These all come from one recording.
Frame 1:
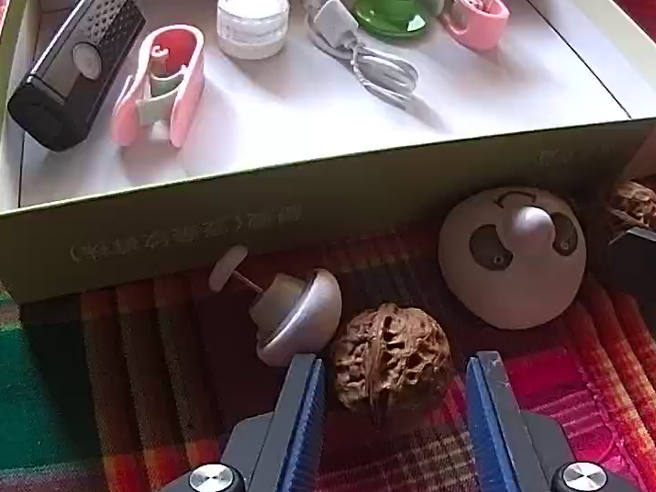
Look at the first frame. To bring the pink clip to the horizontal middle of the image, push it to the left.
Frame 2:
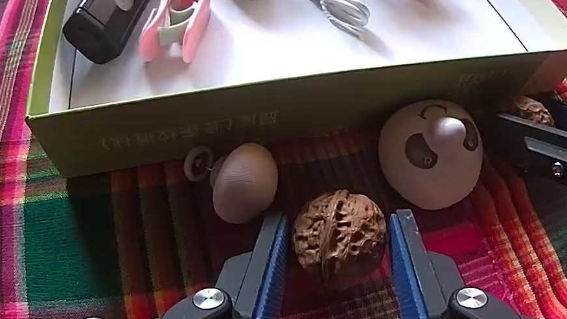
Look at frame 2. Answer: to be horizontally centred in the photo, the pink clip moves right.
